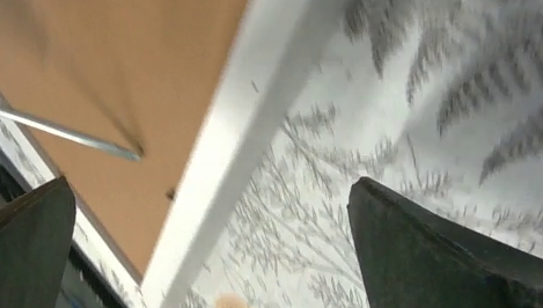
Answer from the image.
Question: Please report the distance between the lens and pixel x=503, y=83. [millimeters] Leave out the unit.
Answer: 142

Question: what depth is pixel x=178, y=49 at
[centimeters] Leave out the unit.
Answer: 19.1

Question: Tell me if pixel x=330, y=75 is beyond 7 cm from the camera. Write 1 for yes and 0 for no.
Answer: 1

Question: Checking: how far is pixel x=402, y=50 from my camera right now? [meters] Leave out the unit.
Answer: 0.156

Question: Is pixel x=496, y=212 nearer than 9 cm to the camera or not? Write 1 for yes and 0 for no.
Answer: 0

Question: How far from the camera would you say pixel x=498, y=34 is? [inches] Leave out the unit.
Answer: 5.4

